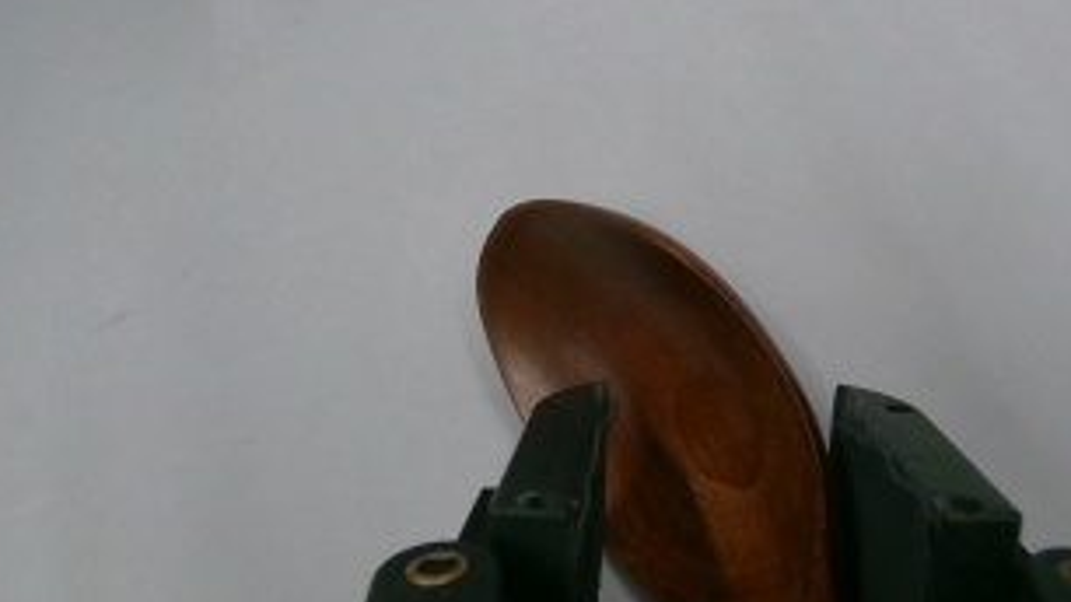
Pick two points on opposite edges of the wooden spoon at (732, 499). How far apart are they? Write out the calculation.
Real size: about 2.7 cm
Edge pixels: (625, 569), (819, 444)
Size in pixels = sqrt((819 - 625)^2 + (569 - 444)^2) = 231 px
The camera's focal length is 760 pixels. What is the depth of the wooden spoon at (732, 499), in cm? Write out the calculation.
Distance from the camera = focal length * real size / size in pixels = 760 * 2.7 / 231 = 8.9 cm
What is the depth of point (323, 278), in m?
0.132
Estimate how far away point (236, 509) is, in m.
0.118
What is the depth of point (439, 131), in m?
0.142
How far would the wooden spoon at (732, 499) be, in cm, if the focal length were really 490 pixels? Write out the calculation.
Distance from the camera = focal length * real size / size in pixels = 490 * 2.7 / 231 = 5.7 cm
